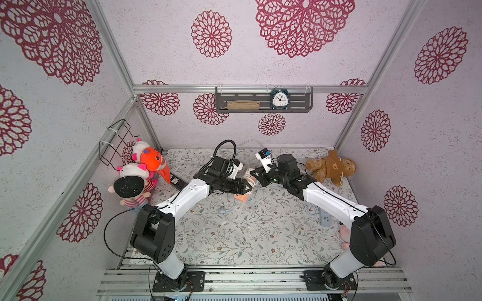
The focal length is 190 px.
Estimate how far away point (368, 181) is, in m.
0.994
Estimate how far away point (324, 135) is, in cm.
121.7
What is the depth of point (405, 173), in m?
0.779
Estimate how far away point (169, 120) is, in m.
1.111
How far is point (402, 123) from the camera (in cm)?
78.1
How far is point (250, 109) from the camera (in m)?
0.919
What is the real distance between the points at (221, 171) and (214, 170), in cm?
2.8
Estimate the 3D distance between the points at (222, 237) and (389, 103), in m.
0.981
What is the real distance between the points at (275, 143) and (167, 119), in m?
0.704
